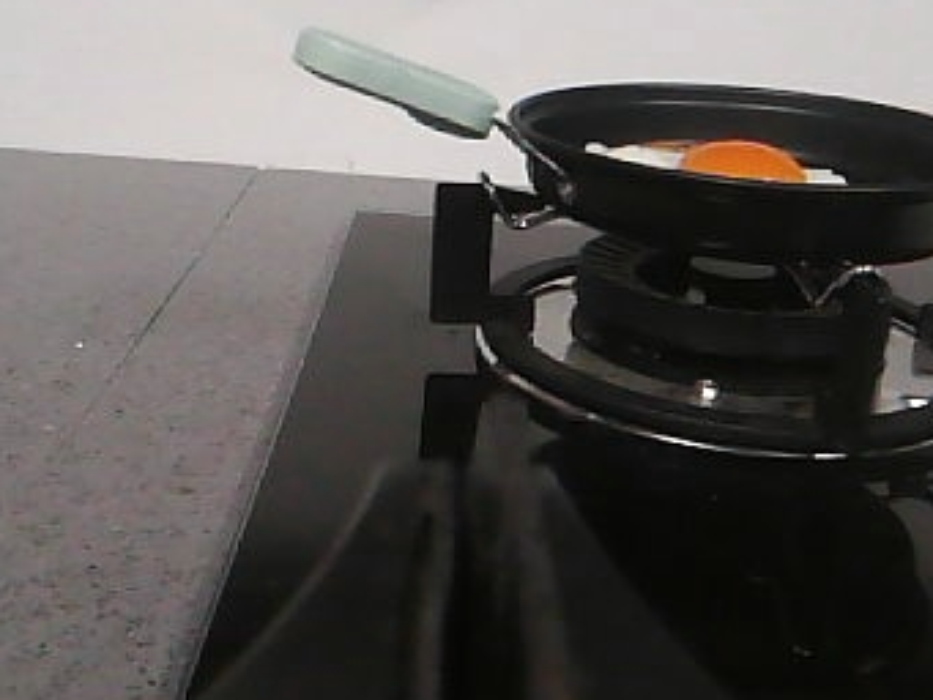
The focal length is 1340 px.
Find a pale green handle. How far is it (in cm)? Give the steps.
Location: (398, 80)
Edges: (293, 47), (496, 123)
Apparent span = √((496 - 293)² + (123 - 47)²) = 217 px
True span ≈ 6.6 cm
Distance = focal length · true span / apparent span = 1340 · 6.6 / 217 = 40.8 cm
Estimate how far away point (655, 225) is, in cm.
39.6
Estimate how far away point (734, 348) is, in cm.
42.5
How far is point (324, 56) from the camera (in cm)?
38.6
